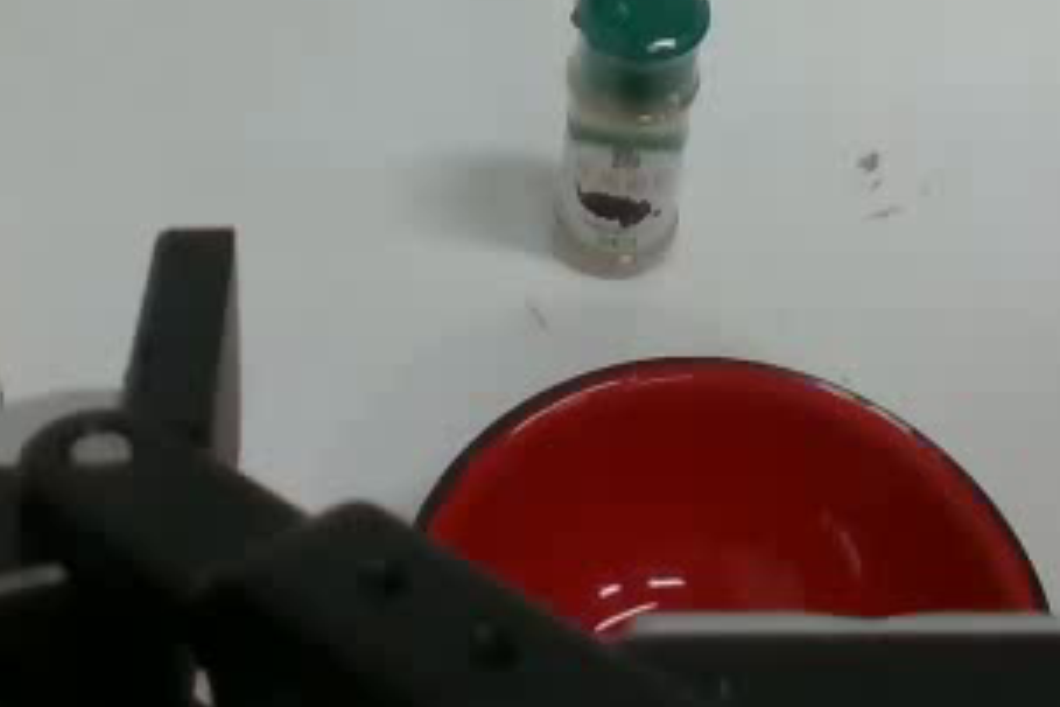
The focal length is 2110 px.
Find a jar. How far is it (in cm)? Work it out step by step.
Pixel: (641, 12)
Endpoints: (567, 110), (689, 123)
Apparent size = sqrt((689 - 567)**2 + (123 - 110)**2) = 123 px
Real size ~ 3.4 cm
Depth = focal length * real size / apparent size = 2110 * 3.4 / 123 = 58.3 cm
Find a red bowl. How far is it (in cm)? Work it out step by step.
Pixel: (655, 484)
Endpoints: (424, 506), (969, 480)
Apparent size = sqrt((969 - 424)**2 + (506 - 480)**2) = 546 px
Real size ~ 13.3 cm
Depth = focal length * real size / apparent size = 2110 * 13.3 / 546 = 51.4 cm
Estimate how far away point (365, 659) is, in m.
0.108
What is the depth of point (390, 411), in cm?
60.6
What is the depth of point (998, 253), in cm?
63.5
